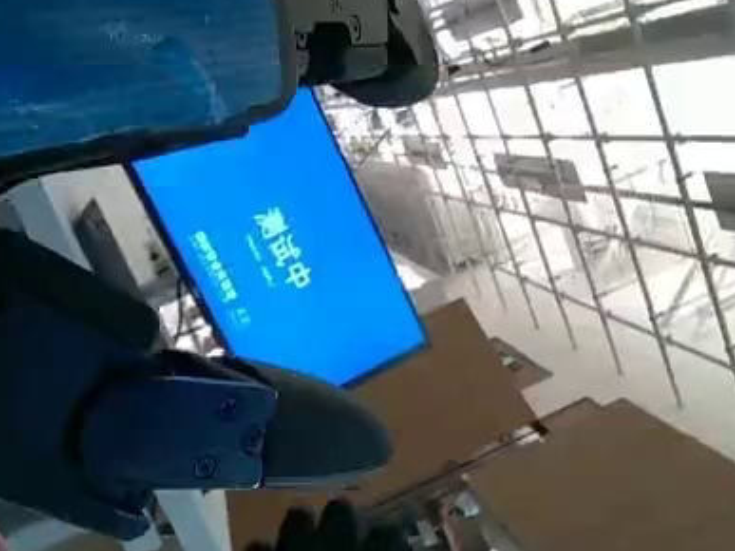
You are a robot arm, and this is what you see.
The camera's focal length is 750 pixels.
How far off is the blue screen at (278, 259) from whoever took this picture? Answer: 1.34 m from the camera.
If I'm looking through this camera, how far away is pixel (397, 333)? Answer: Looks like 1.43 m.
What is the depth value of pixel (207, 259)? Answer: I'd say 1.30 m.
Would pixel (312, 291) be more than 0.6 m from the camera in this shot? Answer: yes
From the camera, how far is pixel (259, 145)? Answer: I'd say 1.30 m.
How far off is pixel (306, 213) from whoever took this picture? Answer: 1.35 m, roughly.
